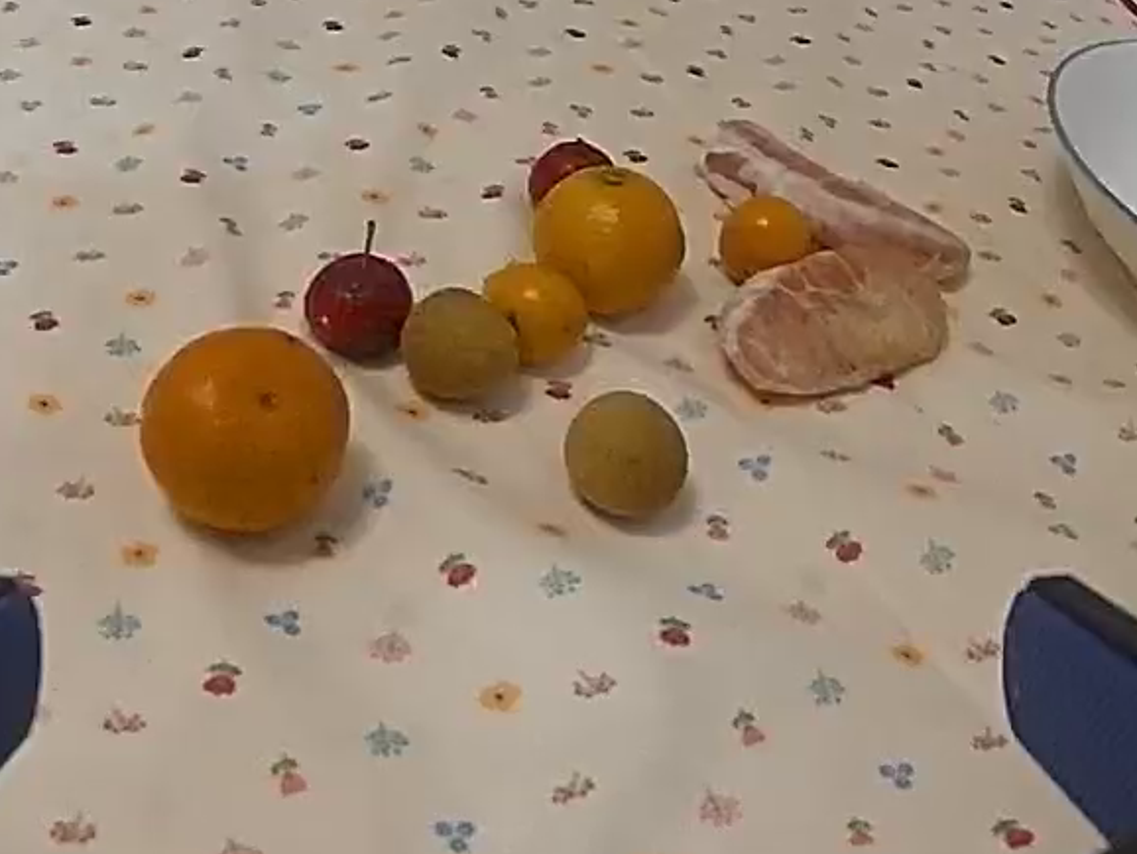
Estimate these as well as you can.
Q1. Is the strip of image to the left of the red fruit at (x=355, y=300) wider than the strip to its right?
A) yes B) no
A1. B

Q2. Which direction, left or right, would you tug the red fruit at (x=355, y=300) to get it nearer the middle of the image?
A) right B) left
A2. A

